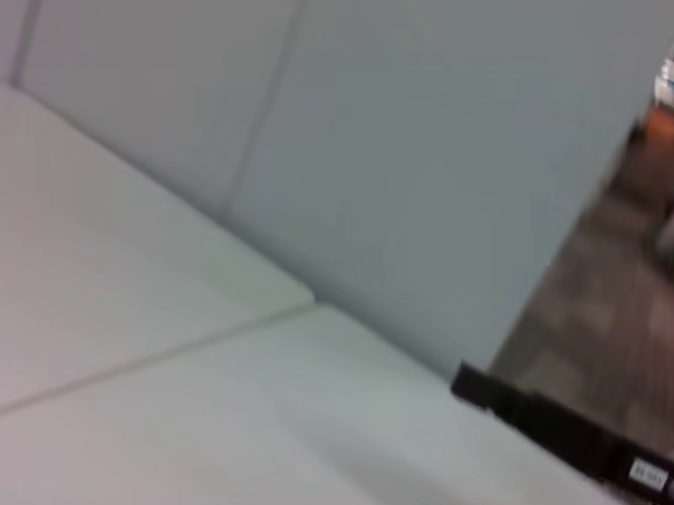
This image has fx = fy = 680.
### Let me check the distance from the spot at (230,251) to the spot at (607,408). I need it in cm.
~221.6cm

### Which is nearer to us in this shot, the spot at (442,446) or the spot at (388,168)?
The spot at (442,446)

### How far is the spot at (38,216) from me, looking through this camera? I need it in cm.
~69.7cm

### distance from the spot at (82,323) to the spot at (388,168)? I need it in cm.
~37.6cm

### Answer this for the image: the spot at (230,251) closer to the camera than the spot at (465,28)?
No

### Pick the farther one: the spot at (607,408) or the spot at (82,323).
The spot at (607,408)

